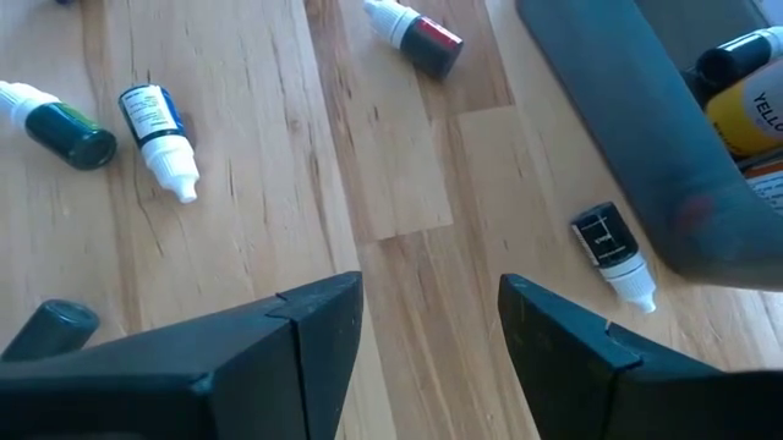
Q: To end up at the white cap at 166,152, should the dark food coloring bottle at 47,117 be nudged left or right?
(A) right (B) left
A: A
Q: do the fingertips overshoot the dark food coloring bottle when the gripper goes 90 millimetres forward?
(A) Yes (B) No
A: A
